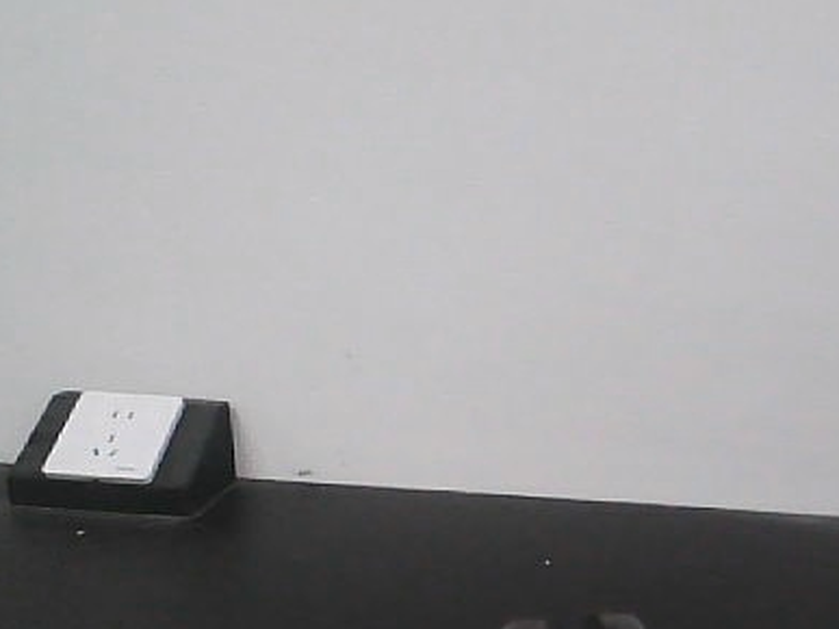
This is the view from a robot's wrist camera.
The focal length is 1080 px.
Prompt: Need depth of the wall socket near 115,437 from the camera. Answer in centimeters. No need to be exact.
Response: 85 cm

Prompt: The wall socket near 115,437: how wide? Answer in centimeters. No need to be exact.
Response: 9 cm

